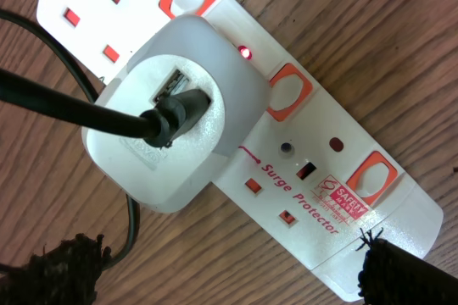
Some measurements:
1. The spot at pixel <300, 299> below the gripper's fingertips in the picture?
Yes
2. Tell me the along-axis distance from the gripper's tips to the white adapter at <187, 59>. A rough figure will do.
15 mm
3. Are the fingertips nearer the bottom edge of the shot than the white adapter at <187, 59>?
Yes
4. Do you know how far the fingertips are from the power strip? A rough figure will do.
49 mm
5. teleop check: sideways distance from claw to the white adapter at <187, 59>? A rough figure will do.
Left by 14 mm
